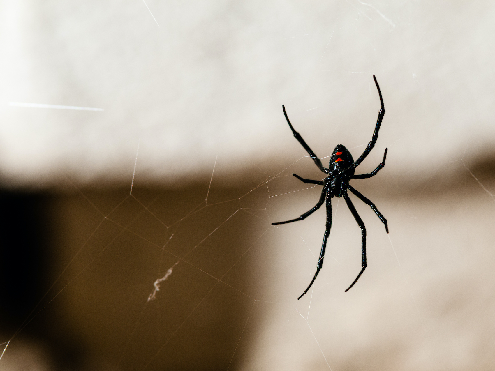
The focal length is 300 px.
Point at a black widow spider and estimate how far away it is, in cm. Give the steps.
Location: (341, 187)
Opposite edges: (301, 297), (372, 75)
Size in pixels = sqrt((372 - 301)**2 + (297 - 75)**2) = 233 px
True size ~ 4.0 cm
Depth = focal length * true size / size in pixels = 300 * 4.0 / 233 = 5.2 cm
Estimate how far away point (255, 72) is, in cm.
6.4
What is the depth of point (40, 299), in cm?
6.6
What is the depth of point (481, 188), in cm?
7.4
